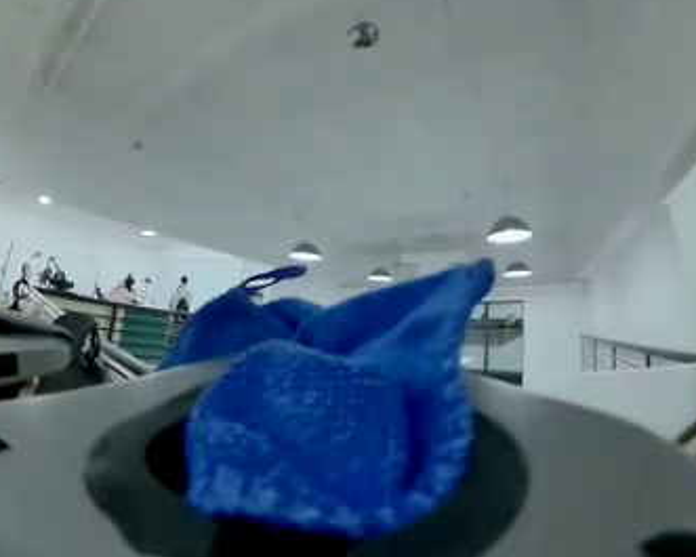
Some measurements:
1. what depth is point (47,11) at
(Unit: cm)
Roughly 136.9 centimeters
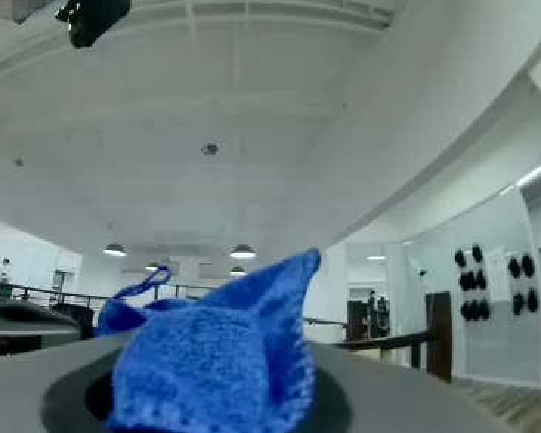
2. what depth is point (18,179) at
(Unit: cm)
Roughly 218.6 centimeters
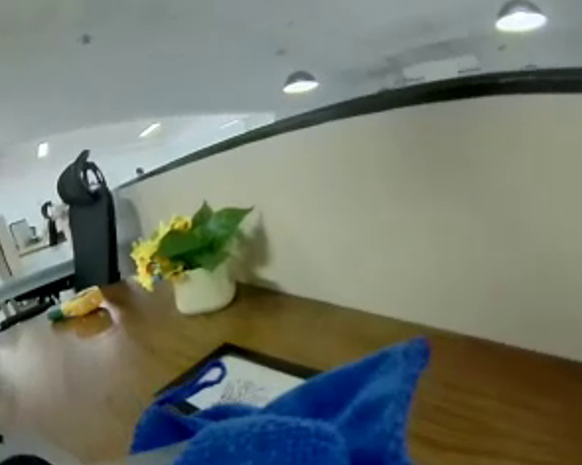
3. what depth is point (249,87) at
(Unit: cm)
Roughly 491.6 centimeters
